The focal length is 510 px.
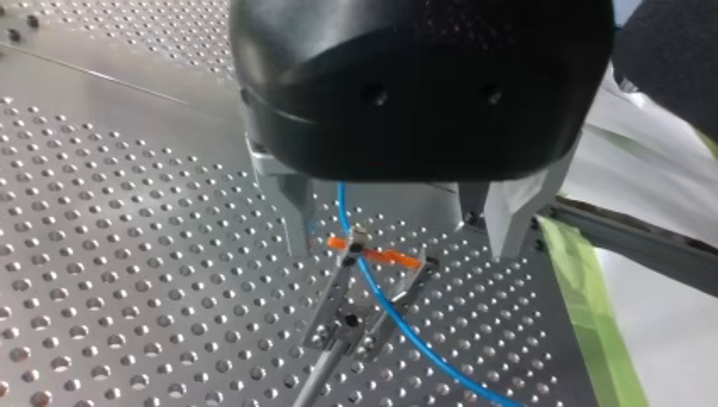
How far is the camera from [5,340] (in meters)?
0.267

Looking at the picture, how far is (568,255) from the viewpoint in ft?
1.606

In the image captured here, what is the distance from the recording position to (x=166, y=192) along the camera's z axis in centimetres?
37.6

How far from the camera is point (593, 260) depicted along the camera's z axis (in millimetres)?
494

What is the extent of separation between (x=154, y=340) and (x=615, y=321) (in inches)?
14.72

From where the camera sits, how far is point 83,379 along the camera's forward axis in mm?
267

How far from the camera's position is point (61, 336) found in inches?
10.95

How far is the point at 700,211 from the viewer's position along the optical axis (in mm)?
681

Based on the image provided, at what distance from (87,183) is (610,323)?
1.409 feet

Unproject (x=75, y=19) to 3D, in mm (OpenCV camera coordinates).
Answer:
(-275, -190, 489)

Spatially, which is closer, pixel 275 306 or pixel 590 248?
pixel 275 306

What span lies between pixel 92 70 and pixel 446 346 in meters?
0.373

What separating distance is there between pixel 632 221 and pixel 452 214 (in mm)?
253

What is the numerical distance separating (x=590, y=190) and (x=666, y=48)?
544 millimetres

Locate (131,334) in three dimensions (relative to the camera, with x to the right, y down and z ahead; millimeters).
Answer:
(-132, 65, 292)

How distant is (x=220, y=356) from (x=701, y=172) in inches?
30.76

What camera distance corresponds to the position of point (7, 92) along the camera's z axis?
1.283 feet

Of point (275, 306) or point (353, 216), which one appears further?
point (353, 216)

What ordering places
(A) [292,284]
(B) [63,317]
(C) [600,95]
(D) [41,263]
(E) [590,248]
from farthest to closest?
(C) [600,95], (E) [590,248], (A) [292,284], (D) [41,263], (B) [63,317]

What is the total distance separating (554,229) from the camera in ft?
1.684

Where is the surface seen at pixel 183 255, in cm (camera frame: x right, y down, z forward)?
(-12.0, 2.4, 34.2)

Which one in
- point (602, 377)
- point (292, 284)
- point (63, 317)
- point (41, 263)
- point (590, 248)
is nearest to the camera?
point (63, 317)

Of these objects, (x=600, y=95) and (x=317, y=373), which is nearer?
(x=317, y=373)
